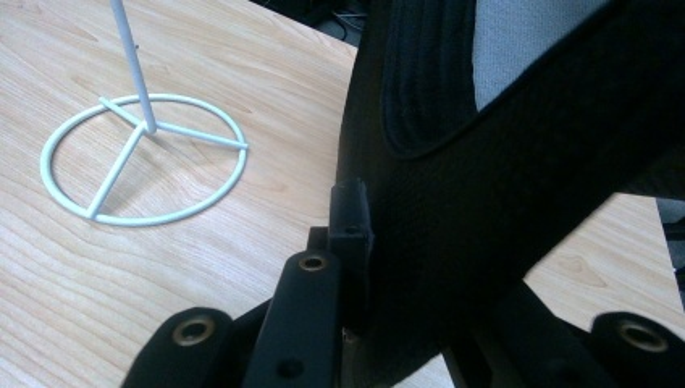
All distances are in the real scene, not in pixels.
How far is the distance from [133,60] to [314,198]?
0.479 feet

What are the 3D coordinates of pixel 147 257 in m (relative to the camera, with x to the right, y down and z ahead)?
(-0.119, 0.039, 0.214)

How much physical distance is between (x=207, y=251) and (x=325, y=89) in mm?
218

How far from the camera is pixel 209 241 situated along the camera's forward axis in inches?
9.04

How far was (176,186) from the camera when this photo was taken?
9.94 inches

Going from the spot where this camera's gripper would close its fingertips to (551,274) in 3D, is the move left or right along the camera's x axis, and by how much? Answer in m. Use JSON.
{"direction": "right", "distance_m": 0.156}

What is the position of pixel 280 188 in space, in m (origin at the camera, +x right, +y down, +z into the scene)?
(-0.047, -0.005, 0.271)

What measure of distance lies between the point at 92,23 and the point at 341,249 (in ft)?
1.393

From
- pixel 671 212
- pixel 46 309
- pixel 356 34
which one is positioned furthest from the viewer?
pixel 356 34

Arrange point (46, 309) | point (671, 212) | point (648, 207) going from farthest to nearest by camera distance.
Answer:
point (671, 212) > point (648, 207) > point (46, 309)

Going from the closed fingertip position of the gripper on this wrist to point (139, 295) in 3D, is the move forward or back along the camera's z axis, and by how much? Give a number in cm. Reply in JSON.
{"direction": "forward", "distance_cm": 8.7}

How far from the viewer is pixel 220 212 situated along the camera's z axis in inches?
9.68

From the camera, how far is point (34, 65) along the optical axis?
30.3cm

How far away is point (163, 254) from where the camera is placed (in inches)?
8.58

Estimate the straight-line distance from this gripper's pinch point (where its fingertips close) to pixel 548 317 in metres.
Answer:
0.060

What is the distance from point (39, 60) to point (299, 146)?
0.243 m

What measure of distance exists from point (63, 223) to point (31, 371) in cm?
8.6

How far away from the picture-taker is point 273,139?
0.998ft

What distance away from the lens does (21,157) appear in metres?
0.241

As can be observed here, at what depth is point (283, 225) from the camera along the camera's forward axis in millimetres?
250

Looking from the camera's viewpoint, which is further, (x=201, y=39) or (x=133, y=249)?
(x=201, y=39)

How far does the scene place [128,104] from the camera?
0.297m

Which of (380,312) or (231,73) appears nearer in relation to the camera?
(380,312)

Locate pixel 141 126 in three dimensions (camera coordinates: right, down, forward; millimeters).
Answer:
(-139, -47, 242)

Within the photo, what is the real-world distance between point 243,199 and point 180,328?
7.98 inches

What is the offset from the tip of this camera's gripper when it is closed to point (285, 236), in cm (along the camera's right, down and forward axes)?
(-4.8, 2.1, 13.2)

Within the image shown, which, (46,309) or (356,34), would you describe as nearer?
(46,309)
